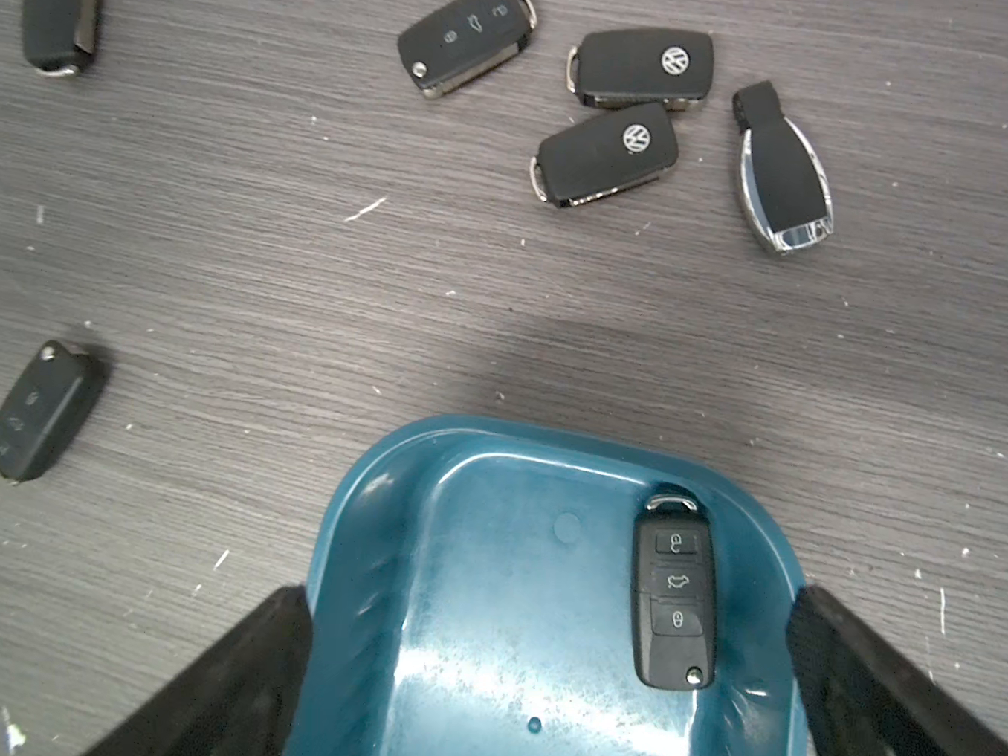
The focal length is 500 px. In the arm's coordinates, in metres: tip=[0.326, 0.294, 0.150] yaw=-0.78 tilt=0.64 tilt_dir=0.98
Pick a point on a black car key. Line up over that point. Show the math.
Black car key: pixel (479, 29)
Spot straight below the gripper: (607, 500)
Offset right in the picture ≈ -0.060 m
Offset up in the picture ≈ 0.208 m
Picture right, in the arm's axes = (cos(yaw), sin(yaw)) = (cos(-0.78), sin(-0.78)) = (0.711, -0.703)
Picture up, in the arm's axes = (-sin(yaw), cos(yaw)) = (0.703, 0.711)
Move = offset right × picture right + offset up × picture up = -0.060 × (0.711, -0.703) + 0.208 × (0.703, 0.711) = (0.104, 0.190) m
Target = tip + move = (0.326, 0.294) + (0.104, 0.190) = (0.430, 0.484) m
Length of the move = √(0.104² + 0.190²) = 0.217 m
Lined up to begin with (within 0.02 m)? 0.217 ≥ 0.02, so no
